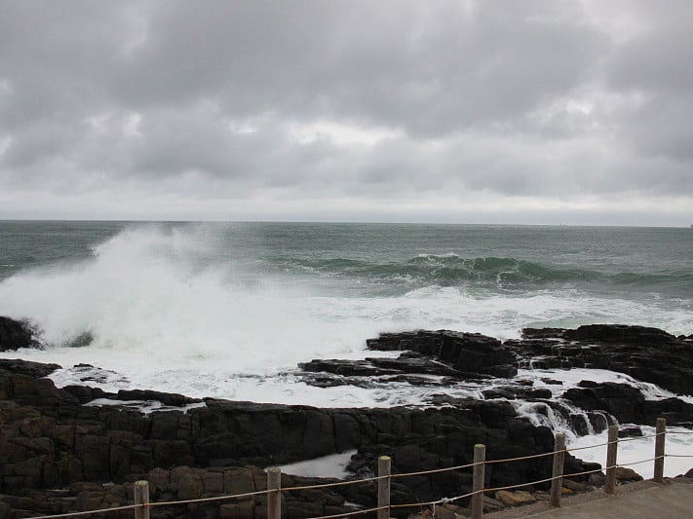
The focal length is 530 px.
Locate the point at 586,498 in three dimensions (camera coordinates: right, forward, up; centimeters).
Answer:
(284, 634, -283)

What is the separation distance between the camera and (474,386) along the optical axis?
41.8 feet

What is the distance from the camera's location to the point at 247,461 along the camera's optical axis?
862 cm

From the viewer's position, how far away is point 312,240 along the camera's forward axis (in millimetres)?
77842

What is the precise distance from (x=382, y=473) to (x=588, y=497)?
2.78 metres

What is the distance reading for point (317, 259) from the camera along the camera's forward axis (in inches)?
1847

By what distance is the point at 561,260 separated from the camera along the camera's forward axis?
5206cm

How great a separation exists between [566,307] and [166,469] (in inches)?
891

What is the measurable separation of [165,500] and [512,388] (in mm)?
8425

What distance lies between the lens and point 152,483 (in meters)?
6.86

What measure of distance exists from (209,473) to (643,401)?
982cm

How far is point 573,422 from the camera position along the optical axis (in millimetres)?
11081

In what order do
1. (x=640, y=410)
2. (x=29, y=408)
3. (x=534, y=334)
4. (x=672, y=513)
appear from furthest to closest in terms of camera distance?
(x=534, y=334), (x=640, y=410), (x=29, y=408), (x=672, y=513)

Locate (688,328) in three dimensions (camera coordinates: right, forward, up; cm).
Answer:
(1343, 2108, -272)

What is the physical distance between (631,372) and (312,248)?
48289mm

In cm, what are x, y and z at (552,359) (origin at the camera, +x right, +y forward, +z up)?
(578, 1502, -283)

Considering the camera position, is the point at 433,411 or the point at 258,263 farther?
the point at 258,263

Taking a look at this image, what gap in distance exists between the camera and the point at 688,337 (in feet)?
59.1

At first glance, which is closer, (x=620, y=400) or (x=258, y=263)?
(x=620, y=400)

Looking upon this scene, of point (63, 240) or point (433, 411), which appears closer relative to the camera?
point (433, 411)

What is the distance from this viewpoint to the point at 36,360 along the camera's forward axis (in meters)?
14.8

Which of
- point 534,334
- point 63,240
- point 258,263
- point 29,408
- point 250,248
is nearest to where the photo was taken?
point 29,408

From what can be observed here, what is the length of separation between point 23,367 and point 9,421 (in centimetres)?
491
